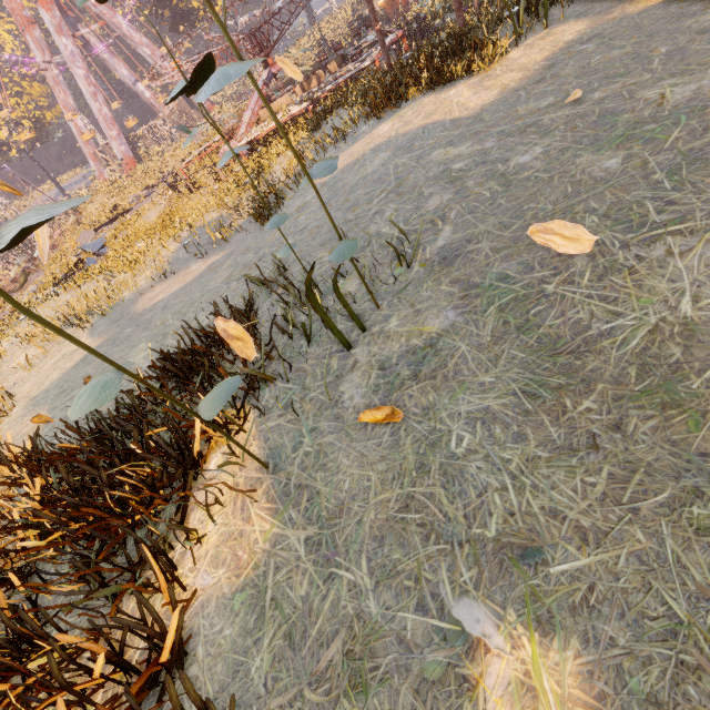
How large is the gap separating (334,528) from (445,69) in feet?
25.5

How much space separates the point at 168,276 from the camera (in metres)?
8.23

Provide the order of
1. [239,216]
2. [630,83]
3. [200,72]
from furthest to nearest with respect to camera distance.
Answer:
[239,216] > [630,83] > [200,72]

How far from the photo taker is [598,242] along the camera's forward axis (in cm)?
238

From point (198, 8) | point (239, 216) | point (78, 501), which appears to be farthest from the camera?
point (198, 8)

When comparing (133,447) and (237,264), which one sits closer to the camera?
(133,447)

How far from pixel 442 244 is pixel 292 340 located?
1.59 m

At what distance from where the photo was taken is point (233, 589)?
1.91 m

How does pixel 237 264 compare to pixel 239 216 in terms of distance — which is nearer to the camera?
pixel 237 264

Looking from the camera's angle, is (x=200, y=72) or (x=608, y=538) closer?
(x=608, y=538)

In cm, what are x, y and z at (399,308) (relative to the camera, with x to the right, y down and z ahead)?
(36, -37, 285)

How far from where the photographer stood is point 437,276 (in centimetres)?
291

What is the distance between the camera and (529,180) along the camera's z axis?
10.7 ft

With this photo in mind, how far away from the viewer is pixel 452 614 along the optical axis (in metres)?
1.43

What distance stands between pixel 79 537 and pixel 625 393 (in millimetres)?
3572

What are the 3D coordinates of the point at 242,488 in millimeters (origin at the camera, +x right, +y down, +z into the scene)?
(-744, 883, 2346)

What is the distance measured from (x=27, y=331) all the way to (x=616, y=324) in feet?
37.5

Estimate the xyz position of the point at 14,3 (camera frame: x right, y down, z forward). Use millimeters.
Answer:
(-33134, -34215, 34594)

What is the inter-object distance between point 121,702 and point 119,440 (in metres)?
1.81

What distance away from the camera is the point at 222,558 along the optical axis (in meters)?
2.06

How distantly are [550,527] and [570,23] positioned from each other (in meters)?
8.09

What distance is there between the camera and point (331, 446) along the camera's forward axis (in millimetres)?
2244

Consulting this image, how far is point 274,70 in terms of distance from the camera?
1638 centimetres
